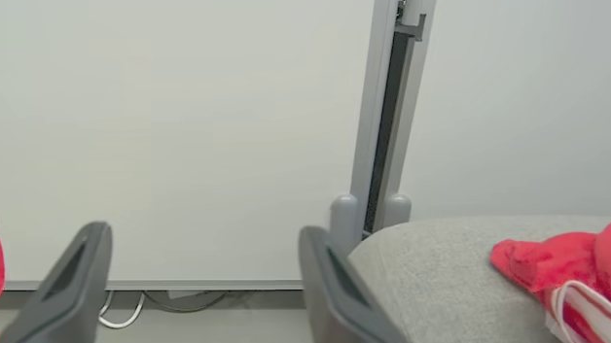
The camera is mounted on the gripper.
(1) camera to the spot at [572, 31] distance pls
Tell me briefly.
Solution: Looks like 71.6 centimeters.
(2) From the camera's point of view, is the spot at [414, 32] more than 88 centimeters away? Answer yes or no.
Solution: no
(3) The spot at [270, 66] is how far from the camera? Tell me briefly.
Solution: That's 67.0 centimeters.
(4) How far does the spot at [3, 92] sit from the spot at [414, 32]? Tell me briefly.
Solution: Approximately 57.3 centimeters.
